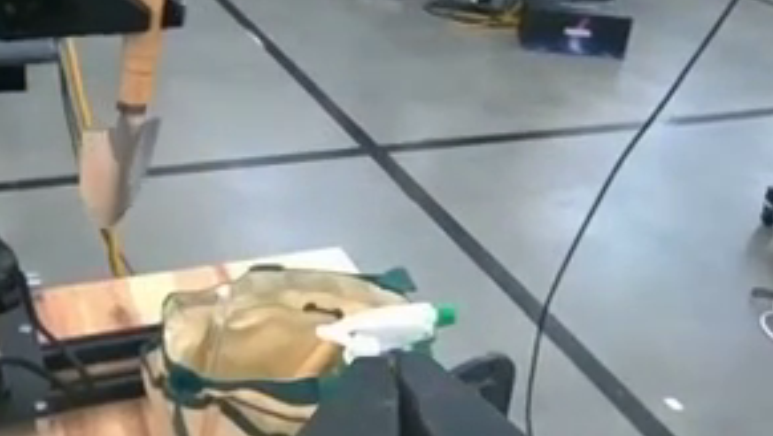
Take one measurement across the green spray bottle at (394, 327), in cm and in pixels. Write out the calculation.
Real span ≈ 8.8 cm
Edge pixels: (326, 342), (451, 316)
Span in pixels = √((451 − 326)² + (342 − 316)²) = 128 px
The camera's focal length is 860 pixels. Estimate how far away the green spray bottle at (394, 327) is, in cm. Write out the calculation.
Distance = focal length × real span ÷ span in pixels = 860 × 8.8 ÷ 128 = 59.1 cm
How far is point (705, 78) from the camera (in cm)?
426.5
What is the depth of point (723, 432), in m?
2.05
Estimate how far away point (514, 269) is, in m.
2.62
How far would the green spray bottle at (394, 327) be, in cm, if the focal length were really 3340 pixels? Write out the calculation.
Distance = focal length × real span ÷ span in pixels = 3340 × 8.8 ÷ 128 = 229.6 cm
